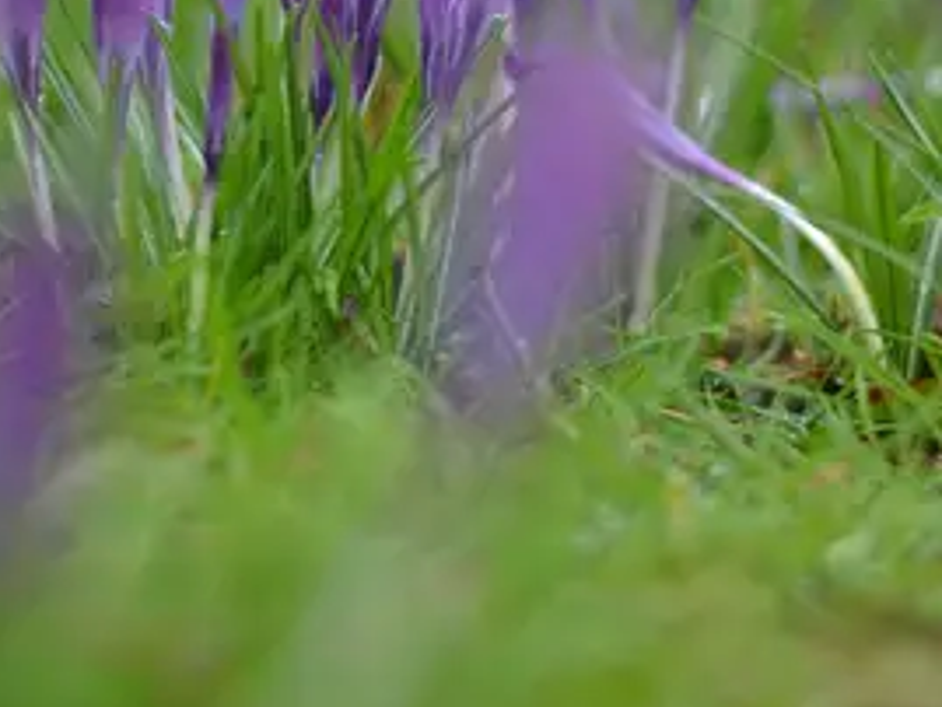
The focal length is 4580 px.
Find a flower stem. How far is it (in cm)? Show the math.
Location: (660, 197)
Endpoints: (639, 330), (684, 26)
Span in pixels = √((684 − 639)² + (330 − 26)²) = 307 px
Real span ≈ 5.4 cm
Depth = focal length × real span / span in pixels = 4580 × 5.4 / 307 = 80.6 cm
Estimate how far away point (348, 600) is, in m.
0.538
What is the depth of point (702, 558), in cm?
64.2
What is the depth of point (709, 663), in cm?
59.2
